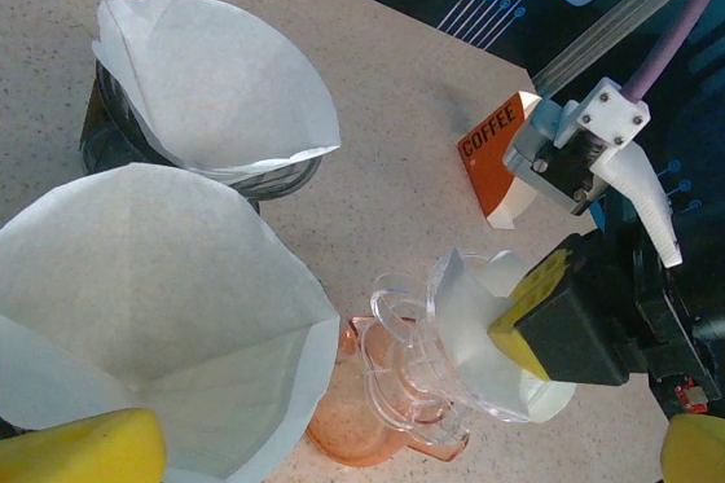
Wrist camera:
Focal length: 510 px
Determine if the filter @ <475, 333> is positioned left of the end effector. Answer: no
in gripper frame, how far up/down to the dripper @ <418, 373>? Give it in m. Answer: Go 0.124 m down.
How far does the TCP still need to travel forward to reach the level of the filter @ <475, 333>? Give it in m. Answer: Close to 0.150 m.
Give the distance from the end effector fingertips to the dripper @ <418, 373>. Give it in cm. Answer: 20.6 cm, roughly.
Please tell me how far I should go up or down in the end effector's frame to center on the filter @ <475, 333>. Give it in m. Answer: You'd move 0.084 m down.
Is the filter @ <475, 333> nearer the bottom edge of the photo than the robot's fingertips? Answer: No.
